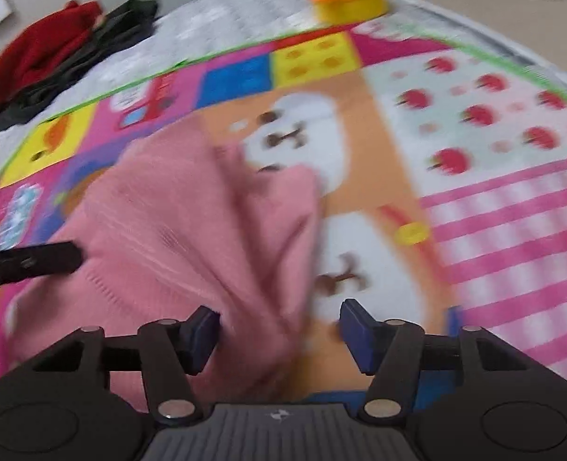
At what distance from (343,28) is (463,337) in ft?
1.51

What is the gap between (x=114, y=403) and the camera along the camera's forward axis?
0.06m

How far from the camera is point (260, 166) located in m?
0.29

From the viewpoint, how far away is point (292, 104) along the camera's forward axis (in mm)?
337

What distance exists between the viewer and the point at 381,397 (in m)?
0.06

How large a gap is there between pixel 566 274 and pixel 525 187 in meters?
0.07

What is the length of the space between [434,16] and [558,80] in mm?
260

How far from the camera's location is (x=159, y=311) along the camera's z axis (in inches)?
5.82

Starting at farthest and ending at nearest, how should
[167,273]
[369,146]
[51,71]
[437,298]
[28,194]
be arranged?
[51,71] → [28,194] → [369,146] → [437,298] → [167,273]

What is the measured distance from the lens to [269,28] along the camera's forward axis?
21.54 inches

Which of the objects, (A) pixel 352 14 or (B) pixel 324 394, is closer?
(B) pixel 324 394

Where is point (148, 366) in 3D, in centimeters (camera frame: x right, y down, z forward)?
(-3.0, 3.1, 7.1)

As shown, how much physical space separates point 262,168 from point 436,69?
0.21m

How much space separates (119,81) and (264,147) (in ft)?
1.42

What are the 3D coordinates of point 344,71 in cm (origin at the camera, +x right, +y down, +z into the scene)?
(6.7, -17.4, 35.3)

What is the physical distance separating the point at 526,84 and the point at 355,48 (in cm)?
20.7

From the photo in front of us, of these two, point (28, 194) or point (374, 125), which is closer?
point (374, 125)

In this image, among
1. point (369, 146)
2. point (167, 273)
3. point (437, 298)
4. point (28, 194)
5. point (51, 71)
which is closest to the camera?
point (167, 273)

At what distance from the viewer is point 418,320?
0.18 metres

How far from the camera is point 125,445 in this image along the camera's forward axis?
4.5cm

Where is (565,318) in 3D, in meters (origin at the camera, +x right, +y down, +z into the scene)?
(0.159, 0.050, 0.145)

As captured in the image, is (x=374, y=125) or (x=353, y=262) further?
(x=374, y=125)

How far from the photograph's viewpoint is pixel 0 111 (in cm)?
69.7
